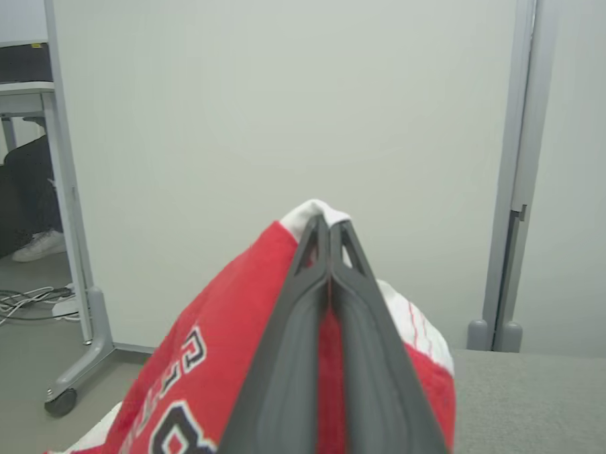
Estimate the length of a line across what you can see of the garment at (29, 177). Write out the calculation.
Real size ~ 40.5 cm
Edges: (24, 144), (39, 232)
Size in pixels = sqrt((39 - 24)**2 + (232 - 144)**2) = 89 px
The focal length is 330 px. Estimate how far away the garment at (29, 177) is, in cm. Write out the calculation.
Depth = focal length * real size / size in pixels = 330 * 40.5 / 89 = 150.2 cm
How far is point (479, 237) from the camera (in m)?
0.67
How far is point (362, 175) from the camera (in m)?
0.68
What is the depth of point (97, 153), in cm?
75.3
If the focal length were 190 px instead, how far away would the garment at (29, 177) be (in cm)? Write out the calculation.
Depth = focal length * real size / size in pixels = 190 * 40.5 / 89 = 86.5 cm
